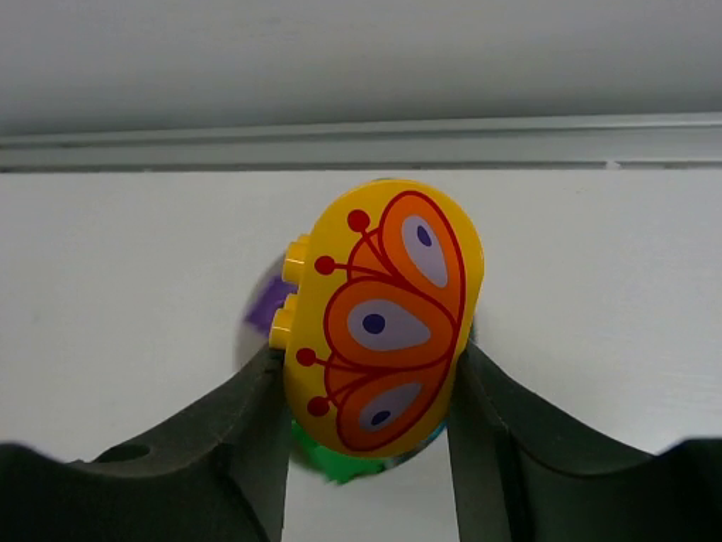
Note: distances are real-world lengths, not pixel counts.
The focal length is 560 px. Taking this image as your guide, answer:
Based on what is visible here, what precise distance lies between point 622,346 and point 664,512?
0.343m

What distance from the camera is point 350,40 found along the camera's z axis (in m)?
0.425

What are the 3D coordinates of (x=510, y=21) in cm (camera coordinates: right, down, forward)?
(10.3, -17.2, 37.7)

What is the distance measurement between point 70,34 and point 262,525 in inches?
20.08

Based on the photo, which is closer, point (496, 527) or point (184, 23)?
point (496, 527)

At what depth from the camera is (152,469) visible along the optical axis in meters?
0.064

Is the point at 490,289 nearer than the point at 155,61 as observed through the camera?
Yes

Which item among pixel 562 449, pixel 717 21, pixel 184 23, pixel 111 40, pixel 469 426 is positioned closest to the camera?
pixel 562 449

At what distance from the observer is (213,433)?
0.274ft

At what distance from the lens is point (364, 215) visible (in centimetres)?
12.2

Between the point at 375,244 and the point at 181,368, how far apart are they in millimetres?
381

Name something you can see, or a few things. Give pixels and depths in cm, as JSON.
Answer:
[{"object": "rounded yellow lego", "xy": [378, 316], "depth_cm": 12.4}, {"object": "metal rail", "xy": [371, 143], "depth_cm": 49.1}]

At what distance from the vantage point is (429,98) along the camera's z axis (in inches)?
18.61

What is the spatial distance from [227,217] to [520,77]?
0.272m

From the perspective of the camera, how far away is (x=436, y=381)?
5.04 inches

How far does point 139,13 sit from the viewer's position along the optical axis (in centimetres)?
43.8

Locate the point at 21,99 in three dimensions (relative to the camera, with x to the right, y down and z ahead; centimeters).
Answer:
(-36.4, -18.4, 60.0)

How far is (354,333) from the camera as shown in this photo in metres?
0.124
